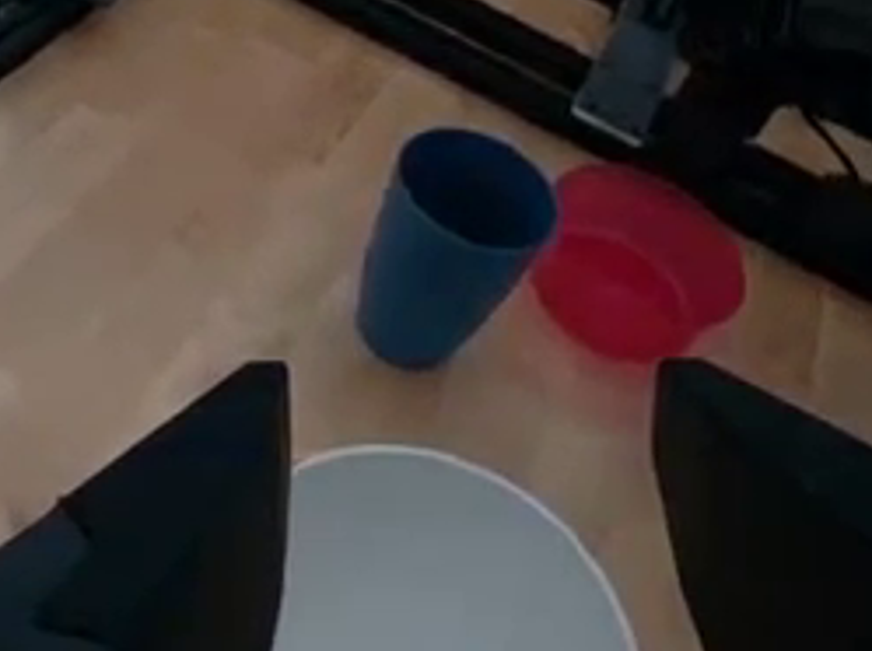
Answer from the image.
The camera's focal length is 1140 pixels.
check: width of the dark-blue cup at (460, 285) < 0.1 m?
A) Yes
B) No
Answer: A
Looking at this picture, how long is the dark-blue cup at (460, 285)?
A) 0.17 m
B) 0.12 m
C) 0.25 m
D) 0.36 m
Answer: B
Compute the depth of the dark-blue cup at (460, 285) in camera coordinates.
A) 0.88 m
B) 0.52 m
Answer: B
